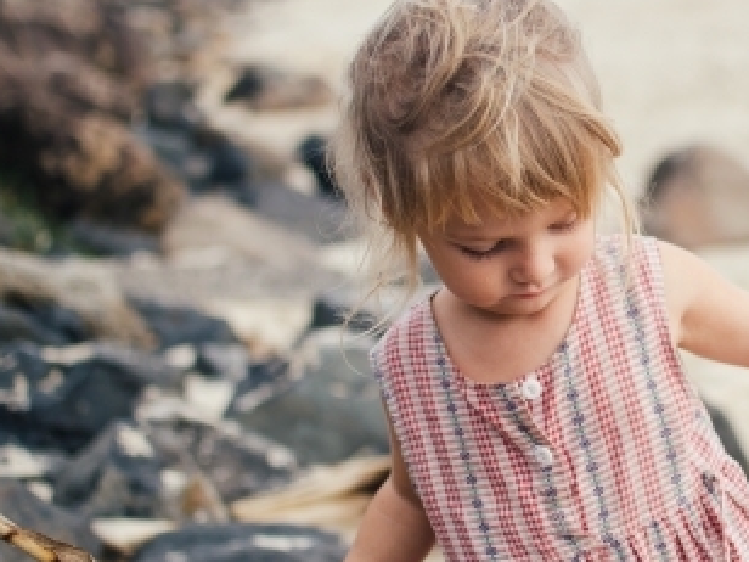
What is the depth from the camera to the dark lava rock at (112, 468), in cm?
300.4
